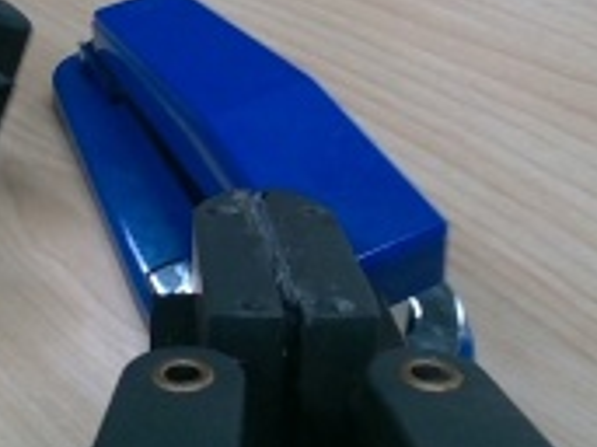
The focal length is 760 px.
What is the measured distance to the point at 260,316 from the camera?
78 mm

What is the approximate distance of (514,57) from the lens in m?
0.226

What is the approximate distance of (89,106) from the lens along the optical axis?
7.70 inches

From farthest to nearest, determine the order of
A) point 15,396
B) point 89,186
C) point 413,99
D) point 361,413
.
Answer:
point 413,99, point 89,186, point 15,396, point 361,413

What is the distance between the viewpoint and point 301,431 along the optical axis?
0.079 meters

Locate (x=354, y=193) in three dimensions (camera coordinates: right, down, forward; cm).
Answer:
(0.7, -0.4, 10.3)

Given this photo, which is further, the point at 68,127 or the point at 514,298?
the point at 68,127

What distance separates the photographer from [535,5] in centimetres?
24.2

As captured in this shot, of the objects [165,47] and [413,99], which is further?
[413,99]

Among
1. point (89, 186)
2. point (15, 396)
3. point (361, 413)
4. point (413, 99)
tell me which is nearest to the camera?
point (361, 413)

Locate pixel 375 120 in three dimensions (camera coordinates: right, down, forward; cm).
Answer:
(2.0, -2.8, 20.9)

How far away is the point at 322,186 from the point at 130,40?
0.285 feet

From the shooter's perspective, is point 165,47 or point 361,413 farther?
point 165,47

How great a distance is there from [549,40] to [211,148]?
0.135m

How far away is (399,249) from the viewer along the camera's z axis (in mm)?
102

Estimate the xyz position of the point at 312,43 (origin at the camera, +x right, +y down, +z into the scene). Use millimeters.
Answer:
(3, -54, 230)

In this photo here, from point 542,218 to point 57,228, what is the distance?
11.7cm

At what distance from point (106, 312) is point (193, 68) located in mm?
58

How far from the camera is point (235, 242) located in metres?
0.090

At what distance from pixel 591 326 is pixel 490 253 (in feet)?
0.086

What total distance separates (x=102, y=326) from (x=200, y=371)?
0.334ft

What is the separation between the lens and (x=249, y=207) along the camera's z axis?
0.320 ft

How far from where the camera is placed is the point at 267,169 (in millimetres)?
114
